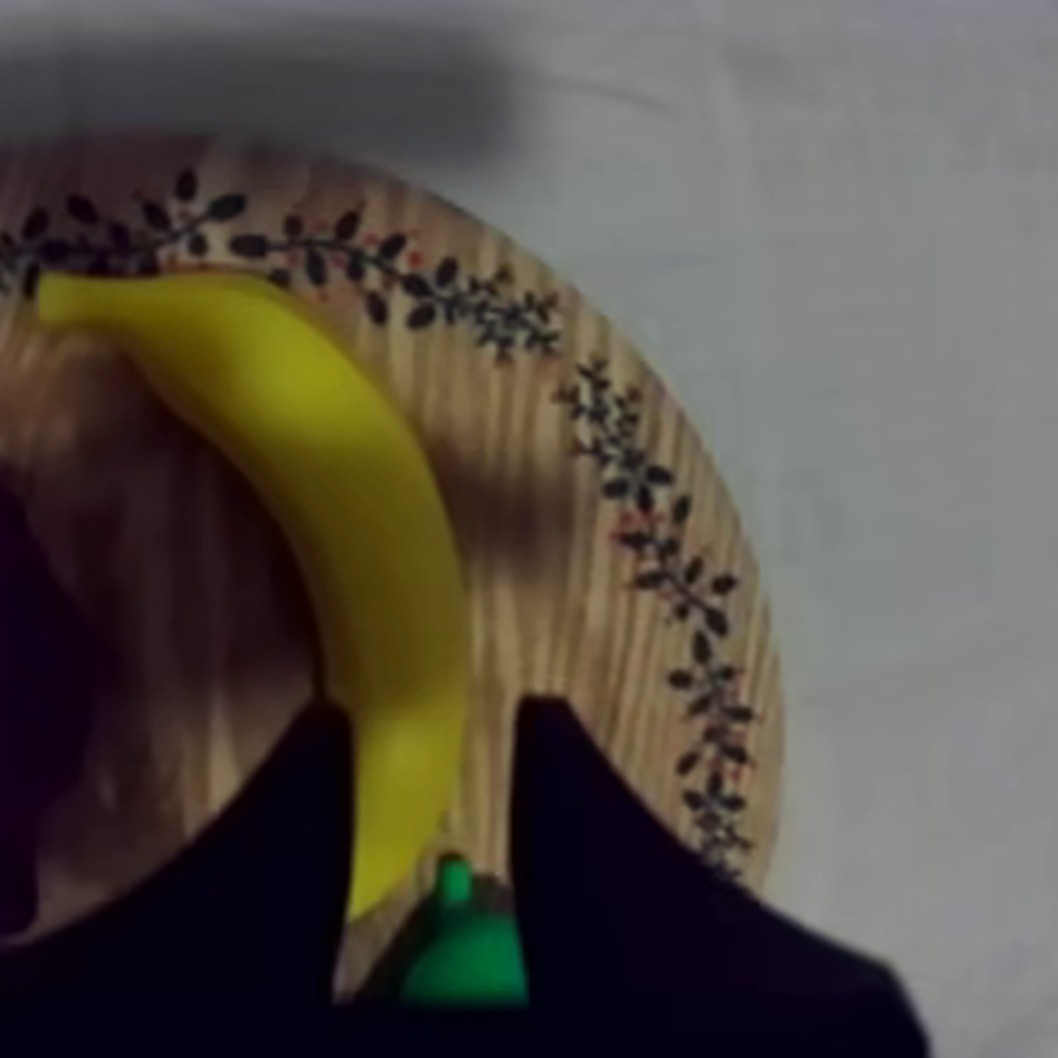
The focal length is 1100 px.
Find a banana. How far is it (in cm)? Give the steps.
Pixel: (316, 479)
Edges: (176, 275), (448, 806)
Size in the image = √((448 - 176)² + (806 - 275)²) = 597 px
Physical size ≈ 12.0 cm
Distance = focal length × physical size / size in the image = 1100 × 12.0 / 597 = 22.1 cm
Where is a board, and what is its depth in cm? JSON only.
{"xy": [659, 536], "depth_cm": 26.1}
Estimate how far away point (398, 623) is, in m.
0.21
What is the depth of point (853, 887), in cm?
31.0
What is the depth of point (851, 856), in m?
0.31
